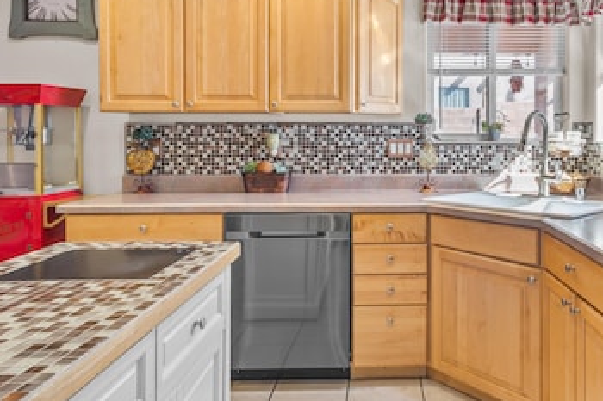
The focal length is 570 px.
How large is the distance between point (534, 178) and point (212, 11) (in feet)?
6.34

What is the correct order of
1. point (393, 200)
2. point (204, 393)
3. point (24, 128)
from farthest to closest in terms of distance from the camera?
point (24, 128), point (393, 200), point (204, 393)

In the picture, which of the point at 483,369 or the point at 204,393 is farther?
the point at 483,369

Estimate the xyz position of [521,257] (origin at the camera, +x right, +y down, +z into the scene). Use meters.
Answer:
(0.90, 0.24, 2.23)

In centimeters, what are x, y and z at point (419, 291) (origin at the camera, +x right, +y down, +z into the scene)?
(58, 44, 276)

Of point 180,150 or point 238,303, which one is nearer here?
point 238,303

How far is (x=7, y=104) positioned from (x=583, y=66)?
3.24 m

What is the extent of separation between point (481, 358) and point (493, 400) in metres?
0.18

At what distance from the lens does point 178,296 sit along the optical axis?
1284 millimetres

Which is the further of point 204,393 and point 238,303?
point 238,303

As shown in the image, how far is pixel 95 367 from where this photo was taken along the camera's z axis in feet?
3.10

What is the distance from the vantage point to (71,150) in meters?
3.58

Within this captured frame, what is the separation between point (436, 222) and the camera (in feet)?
8.73

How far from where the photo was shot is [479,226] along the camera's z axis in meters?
2.41

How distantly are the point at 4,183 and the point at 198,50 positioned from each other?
51.8 inches

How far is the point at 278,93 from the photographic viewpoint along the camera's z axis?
10.1ft

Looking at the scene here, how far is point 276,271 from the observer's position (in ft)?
9.26

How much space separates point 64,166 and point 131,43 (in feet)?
2.95

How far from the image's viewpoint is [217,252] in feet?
5.44

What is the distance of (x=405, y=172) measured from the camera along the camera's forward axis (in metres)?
3.34

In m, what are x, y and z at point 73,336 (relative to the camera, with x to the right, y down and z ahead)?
(-0.36, 0.21, 1.01)

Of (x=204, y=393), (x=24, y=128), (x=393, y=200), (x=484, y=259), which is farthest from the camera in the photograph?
(x=24, y=128)

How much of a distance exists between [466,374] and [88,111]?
258 centimetres
